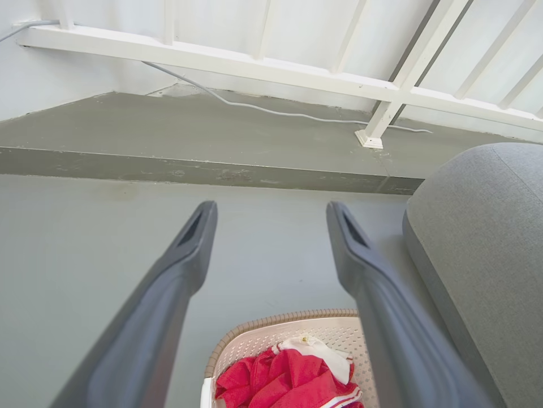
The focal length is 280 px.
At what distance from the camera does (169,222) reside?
0.560 metres

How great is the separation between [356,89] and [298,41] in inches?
9.90

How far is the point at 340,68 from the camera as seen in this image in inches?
24.67

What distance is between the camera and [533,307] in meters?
0.376

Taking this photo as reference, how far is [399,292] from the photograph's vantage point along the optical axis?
0.068 m

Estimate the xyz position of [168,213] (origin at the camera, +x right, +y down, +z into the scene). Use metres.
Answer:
(-0.216, 0.019, 0.572)

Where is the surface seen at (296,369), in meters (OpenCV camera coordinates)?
(0.034, 0.231, 0.390)

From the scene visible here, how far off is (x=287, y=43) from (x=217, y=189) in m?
0.475

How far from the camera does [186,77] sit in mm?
756

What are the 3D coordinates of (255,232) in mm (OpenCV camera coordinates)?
(-35, 60, 602)

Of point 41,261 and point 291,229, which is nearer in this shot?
point 41,261

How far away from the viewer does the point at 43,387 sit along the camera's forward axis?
1.141 feet

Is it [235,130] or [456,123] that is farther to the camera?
[456,123]

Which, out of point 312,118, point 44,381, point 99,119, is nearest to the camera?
point 44,381

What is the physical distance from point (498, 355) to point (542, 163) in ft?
1.015

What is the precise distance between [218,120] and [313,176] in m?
0.281

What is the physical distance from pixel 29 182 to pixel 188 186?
1.029 feet

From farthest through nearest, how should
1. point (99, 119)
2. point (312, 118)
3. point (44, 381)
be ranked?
point (312, 118)
point (99, 119)
point (44, 381)

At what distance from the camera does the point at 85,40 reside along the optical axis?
47.9 centimetres

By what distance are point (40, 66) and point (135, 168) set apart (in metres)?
0.269

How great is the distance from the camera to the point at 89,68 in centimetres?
59.4

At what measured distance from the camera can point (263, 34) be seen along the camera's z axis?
0.542 metres

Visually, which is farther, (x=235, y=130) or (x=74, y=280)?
(x=235, y=130)
